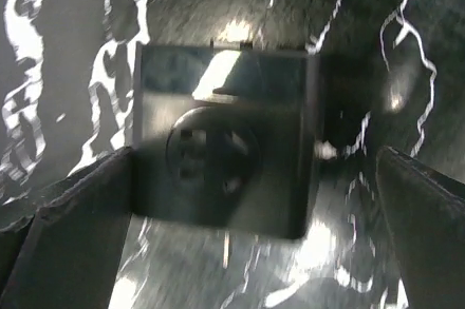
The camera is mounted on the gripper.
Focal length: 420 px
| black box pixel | 225,148 |
